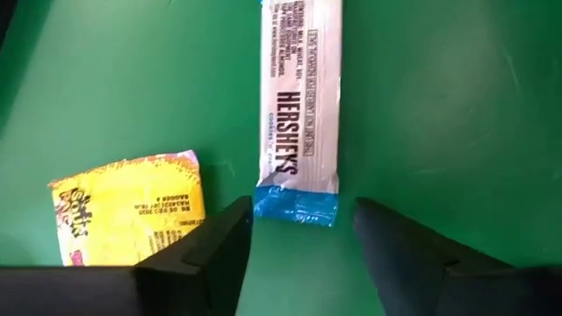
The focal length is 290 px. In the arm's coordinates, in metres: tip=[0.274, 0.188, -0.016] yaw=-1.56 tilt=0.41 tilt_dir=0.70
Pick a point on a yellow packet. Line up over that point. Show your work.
Yellow packet: pixel (132, 206)
Going straight down, the gripper lands at: (309, 209)
Error right in the image: about -0.072 m
Error up in the image: about 0.000 m
Image right, in the arm's axes = (cos(yaw), sin(yaw)) = (cos(-1.56), sin(-1.56)) = (0.011, -1.000)
Image up, in the arm's axes = (-sin(yaw), cos(yaw)) = (1.000, 0.011)
Move = error right * image right + error up * image up = -0.072 * (0.011, -1.000) + 0.000 * (1.000, 0.011) = (-0.001, 0.072) m
New position = tip + move = (0.274, 0.188) + (-0.001, 0.072) = (0.273, 0.260) m
Distance to move = sqrt((-0.001)^2 + 0.072^2) = 0.072 m
Lined up before moving (within 0.02 m)? 0.072 >= 0.02, so no
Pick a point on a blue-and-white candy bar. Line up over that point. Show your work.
Blue-and-white candy bar: pixel (299, 97)
Going straight down, the gripper lands at: (309, 209)
Error right in the image: about -0.002 m
Error up in the image: about 0.041 m
Image right, in the arm's axes = (cos(yaw), sin(yaw)) = (cos(-1.56), sin(-1.56)) = (0.011, -1.000)
Image up, in the arm's axes = (-sin(yaw), cos(yaw)) = (1.000, 0.011)
Move = error right * image right + error up * image up = -0.002 * (0.011, -1.000) + 0.041 * (1.000, 0.011) = (0.041, 0.002) m
New position = tip + move = (0.274, 0.188) + (0.041, 0.002) = (0.315, 0.190) m
Distance to move = sqrt(0.041^2 + 0.002^2) = 0.041 m
Lined up before moving (within 0.02 m)? 0.041 >= 0.02, so no
